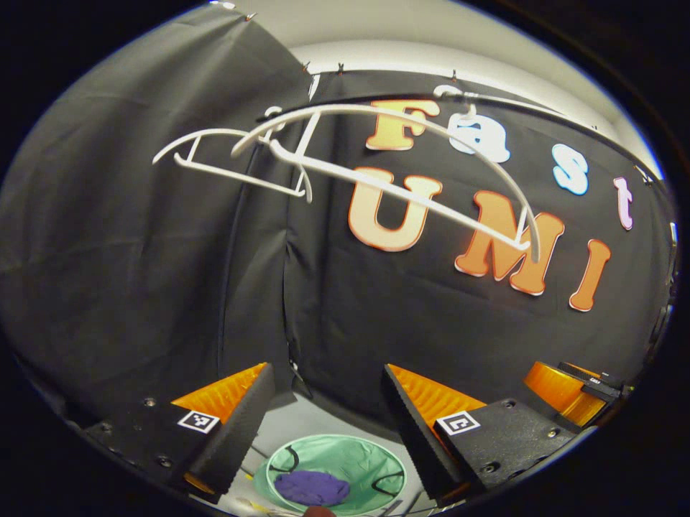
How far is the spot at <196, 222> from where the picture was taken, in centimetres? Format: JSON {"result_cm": 53.3}
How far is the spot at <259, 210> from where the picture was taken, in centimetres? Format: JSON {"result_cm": 78.3}
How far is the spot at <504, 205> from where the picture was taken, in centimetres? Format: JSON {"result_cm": 56.1}
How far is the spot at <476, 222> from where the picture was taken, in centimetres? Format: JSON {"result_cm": 61.6}
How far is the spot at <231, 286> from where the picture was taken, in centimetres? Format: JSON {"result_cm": 72.9}
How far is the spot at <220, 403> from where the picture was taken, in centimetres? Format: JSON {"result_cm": 8.3}
